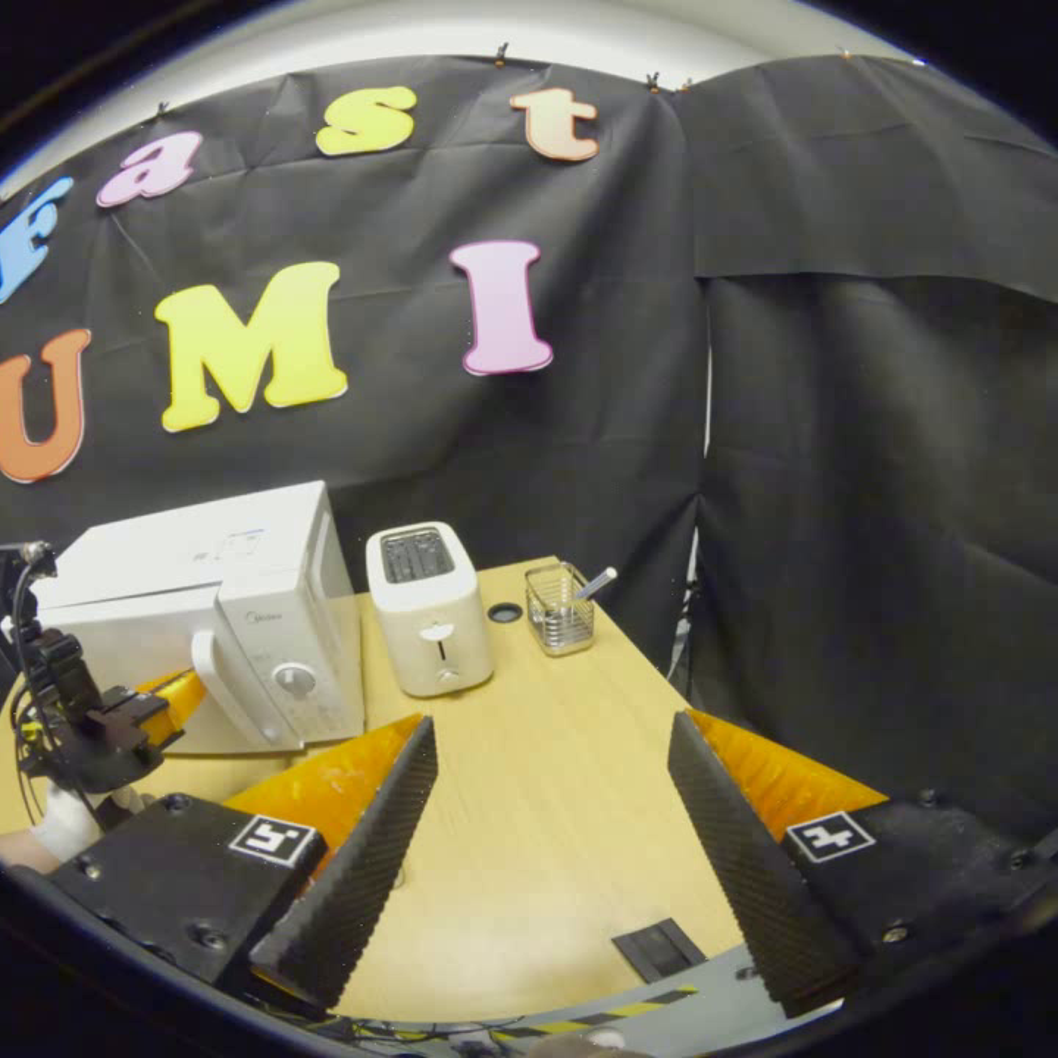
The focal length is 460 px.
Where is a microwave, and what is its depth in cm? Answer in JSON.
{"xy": [235, 587], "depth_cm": 34.6}
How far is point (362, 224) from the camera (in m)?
0.634
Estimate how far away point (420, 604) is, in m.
0.479
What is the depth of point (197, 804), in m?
0.064
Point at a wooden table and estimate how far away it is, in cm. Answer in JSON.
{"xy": [545, 836], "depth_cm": 34.8}
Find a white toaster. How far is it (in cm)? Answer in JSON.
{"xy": [429, 610], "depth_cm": 48.2}
